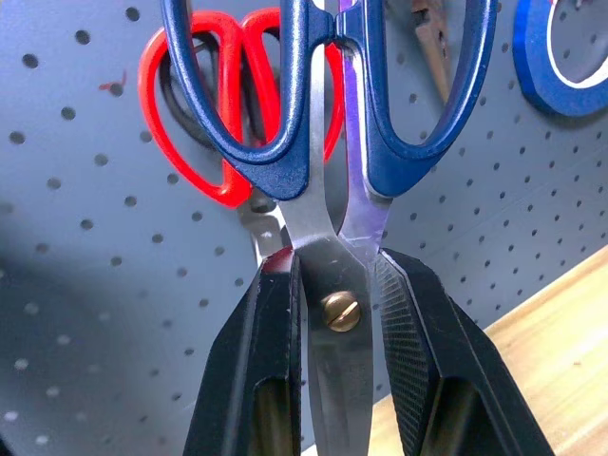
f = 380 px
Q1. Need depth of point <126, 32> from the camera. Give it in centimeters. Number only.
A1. 16.2

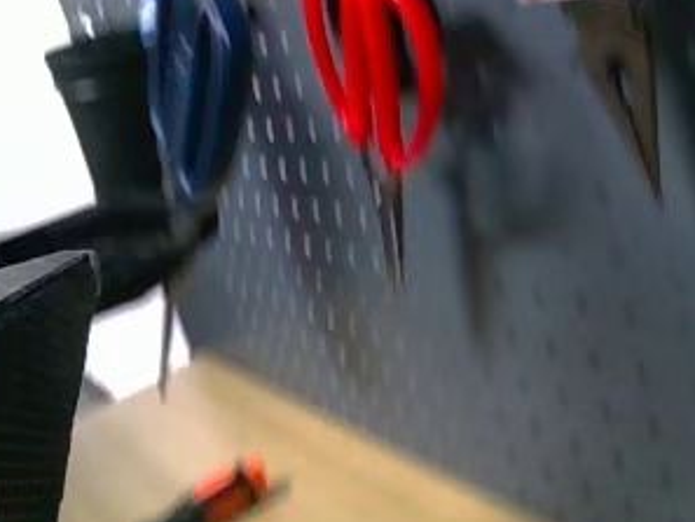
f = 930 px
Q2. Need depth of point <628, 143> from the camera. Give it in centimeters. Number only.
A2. 28.4

